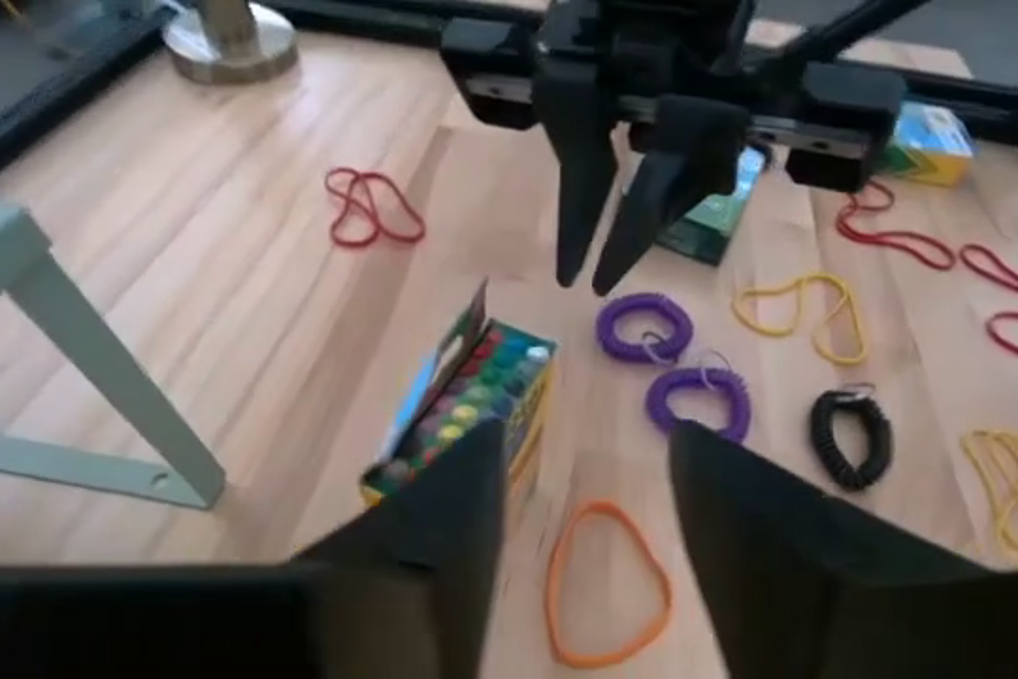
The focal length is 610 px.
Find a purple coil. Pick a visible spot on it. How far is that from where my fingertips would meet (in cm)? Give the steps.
Where the fingertips would meet: pixel (593, 452), depth ≈ 11.0 cm
Purple coil: pixel (647, 302), depth ≈ 35.0 cm
Ahead = object depth - fingertip depth = 35.0 - 11.0 = 24.0 cm
Right of the fingertips ≈ 5.3 cm
Down from the fingertips ≈ -4.4 cm
Distance = √(ahead² + right² + down²) = √(24.0² + 5.3² + (-4.4)²) = 25.0 cm
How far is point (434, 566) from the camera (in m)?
0.061
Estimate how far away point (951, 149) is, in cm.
45.0
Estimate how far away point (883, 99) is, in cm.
20.3
